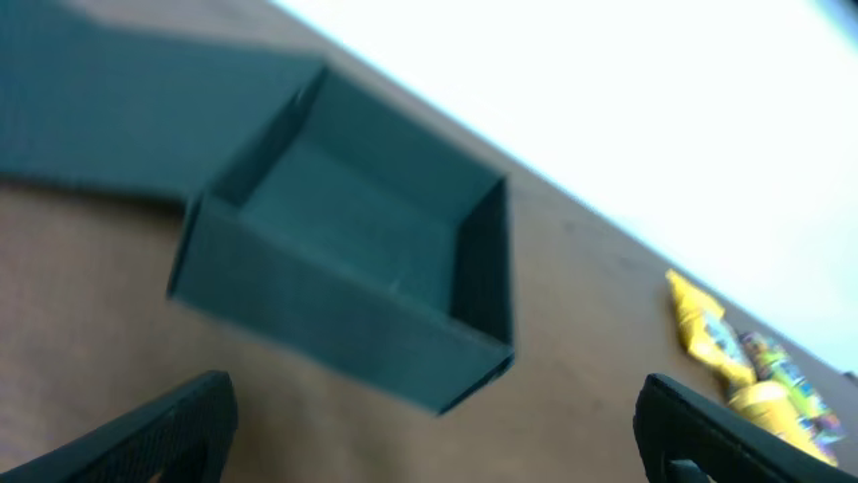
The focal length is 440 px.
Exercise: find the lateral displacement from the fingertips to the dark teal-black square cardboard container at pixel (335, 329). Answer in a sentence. The horizontal offset in the image from the tool tip to the dark teal-black square cardboard container at pixel (335, 329) is 2.1 inches left.
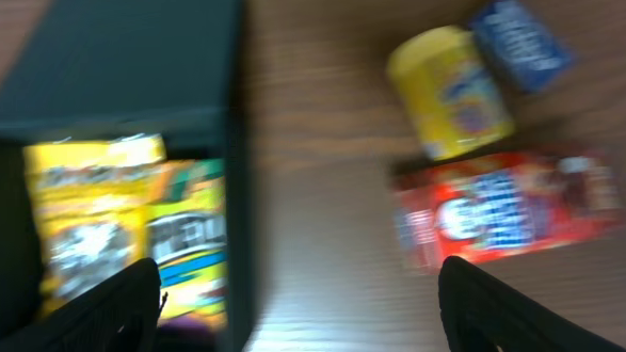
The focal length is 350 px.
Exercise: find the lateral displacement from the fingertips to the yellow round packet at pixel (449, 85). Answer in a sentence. The horizontal offset in the image from the tool tip to the yellow round packet at pixel (449, 85) is 4.4 inches right.
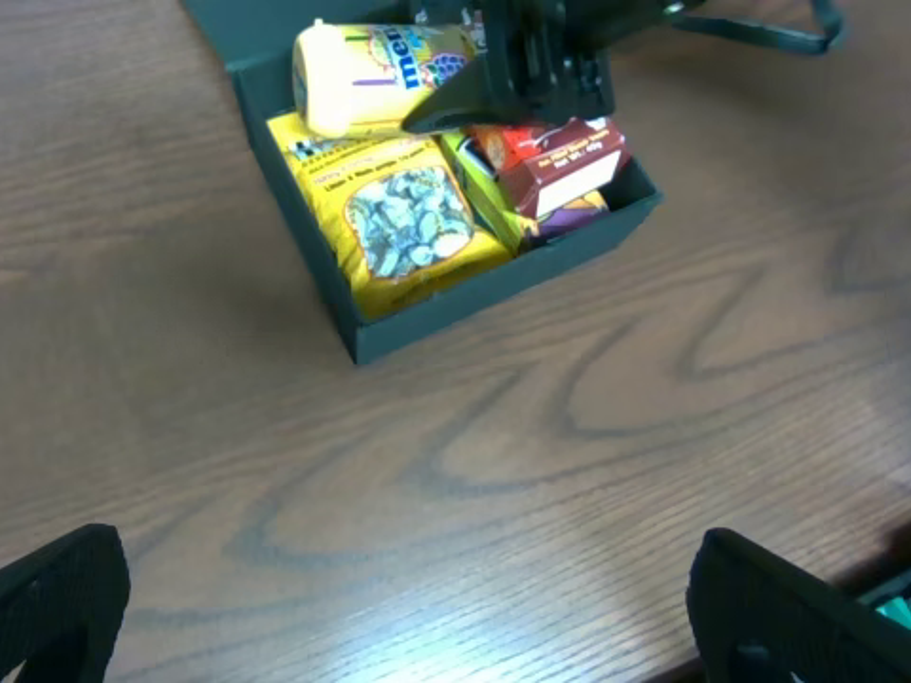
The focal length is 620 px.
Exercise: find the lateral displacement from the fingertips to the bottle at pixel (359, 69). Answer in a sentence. The horizontal offset in the image from the tool tip to the bottle at pixel (359, 69) is 1.1 inches left.
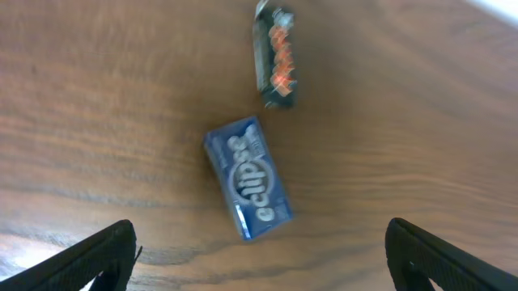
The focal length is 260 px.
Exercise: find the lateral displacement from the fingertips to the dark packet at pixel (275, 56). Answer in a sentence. The horizontal offset in the image from the tool tip to the dark packet at pixel (275, 56) is 0.5 inches right.
